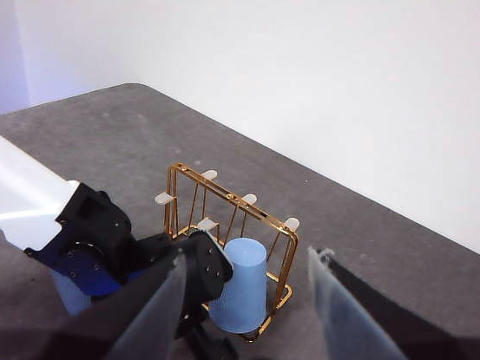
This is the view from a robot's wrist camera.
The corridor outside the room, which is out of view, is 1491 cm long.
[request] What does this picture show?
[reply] A robot arm reaches toward a gold wire rack with an upside-down blue cup by it, on a dark grey surface in front of a white wall.
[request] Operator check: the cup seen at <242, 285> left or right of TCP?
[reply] left
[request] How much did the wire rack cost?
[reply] The photo can't tell us what the rack cost.
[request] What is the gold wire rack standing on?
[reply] The rack is standing on a dark grey tabletop.
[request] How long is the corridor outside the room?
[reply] The corridor is 1491 cm long.
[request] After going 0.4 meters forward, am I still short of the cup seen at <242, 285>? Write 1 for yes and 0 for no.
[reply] 0
